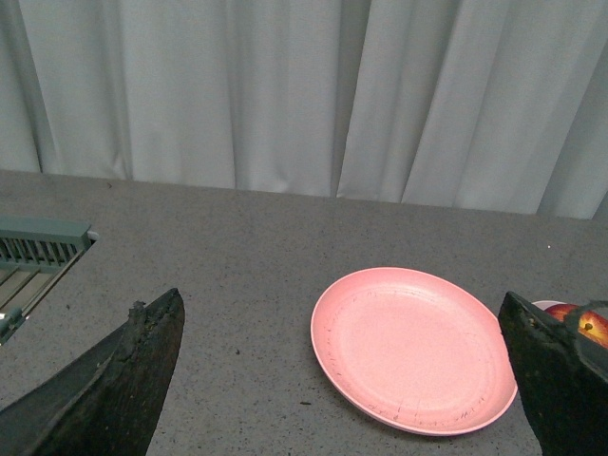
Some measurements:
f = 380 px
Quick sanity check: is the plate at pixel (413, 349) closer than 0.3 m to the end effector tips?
nope

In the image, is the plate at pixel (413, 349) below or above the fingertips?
The plate at pixel (413, 349) appears below the fingertips in the image.

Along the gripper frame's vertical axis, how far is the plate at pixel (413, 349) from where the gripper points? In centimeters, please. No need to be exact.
Go 26 cm down.

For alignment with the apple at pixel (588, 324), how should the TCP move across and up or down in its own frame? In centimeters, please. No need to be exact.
It's 28 cm right and 21 cm down.

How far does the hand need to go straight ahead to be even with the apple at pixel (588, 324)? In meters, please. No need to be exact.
0.21 m along the approach axis.

